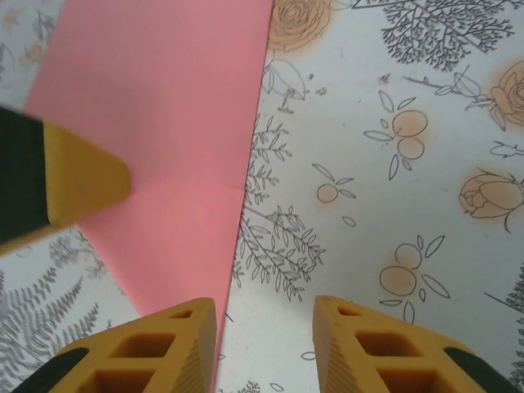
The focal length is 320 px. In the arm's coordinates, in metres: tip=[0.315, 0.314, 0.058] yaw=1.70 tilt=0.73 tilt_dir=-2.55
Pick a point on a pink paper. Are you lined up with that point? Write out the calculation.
Pink paper: pixel (153, 78)
Spot straight below the gripper: (303, 295)
Gap right in the picture ≈ -0.074 m
Gap up in the picture ≈ 0.107 m
Picture right, in the arm's axes = (cos(yaw), sin(yaw)) = (cos(1.70), sin(1.70)) = (-0.129, 0.992)
Picture up, in the arm's axes = (-sin(yaw), cos(yaw)) = (-0.992, -0.129)
Move = gap right × picture right + gap up × picture up = -0.074 × (-0.129, 0.992) + 0.107 × (-0.992, -0.129) = (-0.097, -0.087) m
Target = tip + move = (0.315, 0.314) + (-0.097, -0.087) = (0.218, 0.227) m
Distance to move = √((-0.097)² + (-0.087)²) = 0.130 m
Lined up (within 0.02 m)? 0.130 ≥ 0.02, so no
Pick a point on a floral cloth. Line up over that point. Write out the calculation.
Floral cloth: pixel (385, 184)
Spot straight below the gripper: (303, 295)
Gap right in the picture ≈ 0.035 m
Gap up in the picture ≈ 0.044 m
Picture right, in the arm's axes = (cos(yaw), sin(yaw)) = (cos(1.70), sin(1.70)) = (-0.129, 0.992)
Picture up, in the arm's axes = (-sin(yaw), cos(yaw)) = (-0.992, -0.129)
Move = gap right × picture right + gap up × picture up = 0.035 × (-0.129, 0.992) + 0.044 × (-0.992, -0.129) = (-0.048, 0.029) m
Target = tip + move = (0.315, 0.314) + (-0.048, 0.029) = (0.267, 0.343) m
Distance to move = √((-0.048)² + 0.029²) = 0.056 m
Lined up to begin with (within 0.02 m)? 0.056 ≥ 0.02, so no
